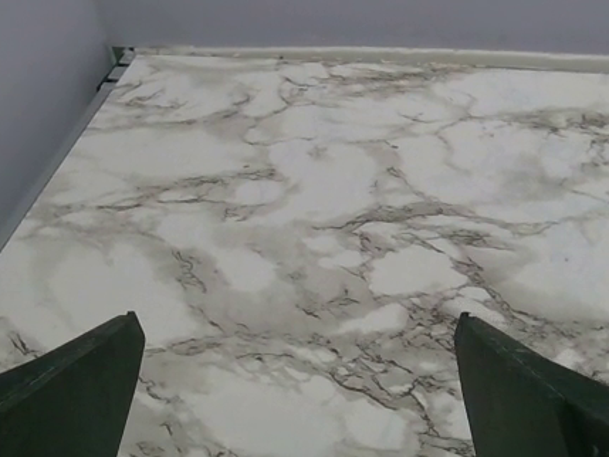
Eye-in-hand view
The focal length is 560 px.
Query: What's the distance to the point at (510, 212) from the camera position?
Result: Its depth is about 36.9 centimetres.
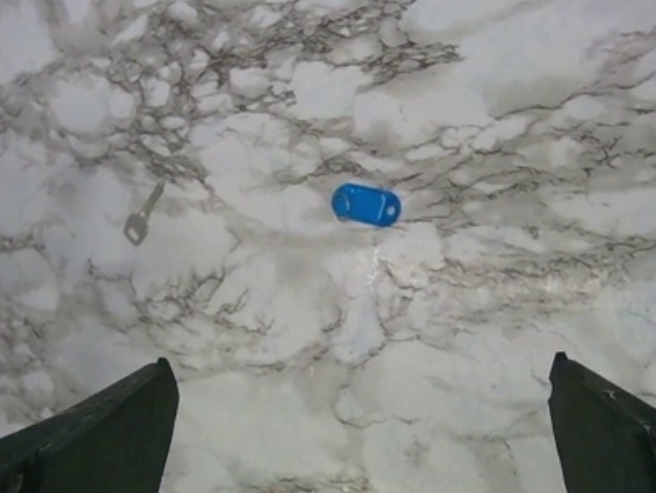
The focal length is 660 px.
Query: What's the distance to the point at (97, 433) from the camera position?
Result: Its depth is about 11.1 centimetres.
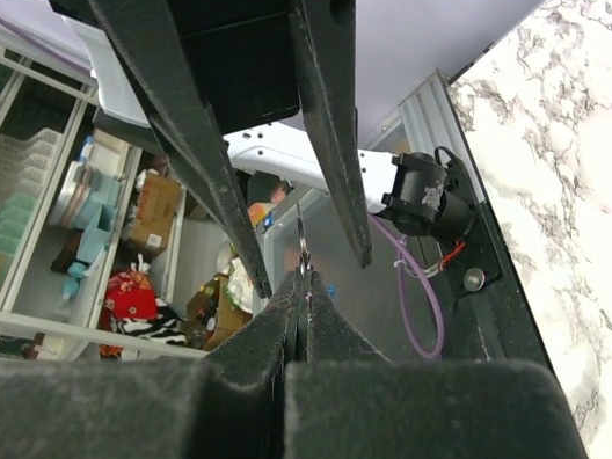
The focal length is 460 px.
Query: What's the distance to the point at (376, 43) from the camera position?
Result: Its depth is about 70.9 centimetres.
